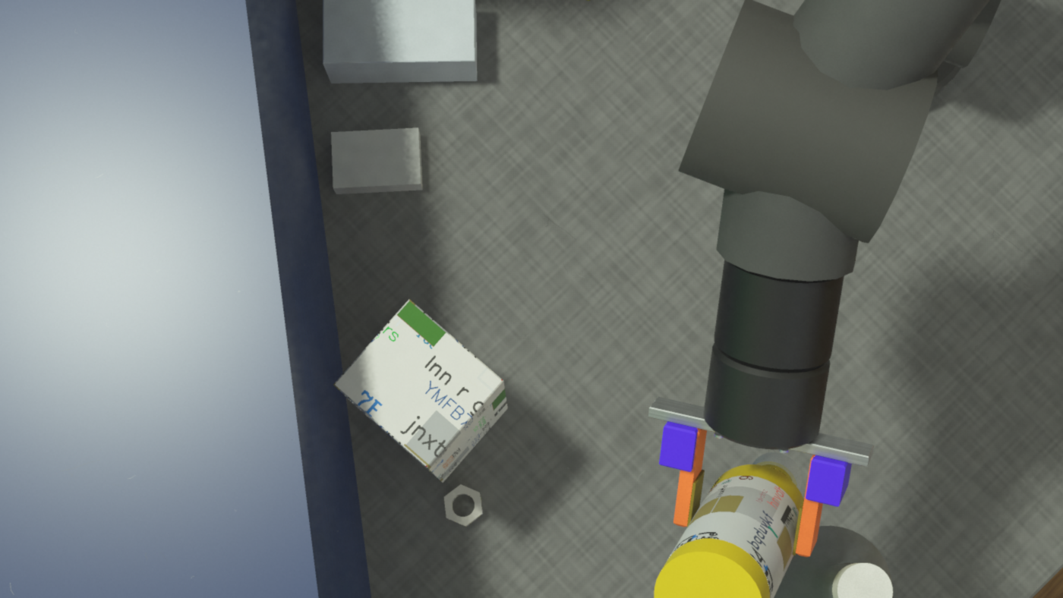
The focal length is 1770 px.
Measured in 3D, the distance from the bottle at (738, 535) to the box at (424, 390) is 0.27 m.
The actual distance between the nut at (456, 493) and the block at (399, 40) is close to 0.32 m.
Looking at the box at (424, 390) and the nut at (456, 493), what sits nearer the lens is the box.
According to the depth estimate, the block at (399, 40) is 1.26 m from the camera.
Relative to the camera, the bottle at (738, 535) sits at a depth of 0.89 m.
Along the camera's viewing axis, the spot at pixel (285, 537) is 0.96 m out.
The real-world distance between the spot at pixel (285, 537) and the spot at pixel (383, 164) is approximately 0.40 m.
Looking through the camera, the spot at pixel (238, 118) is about 0.99 m away.
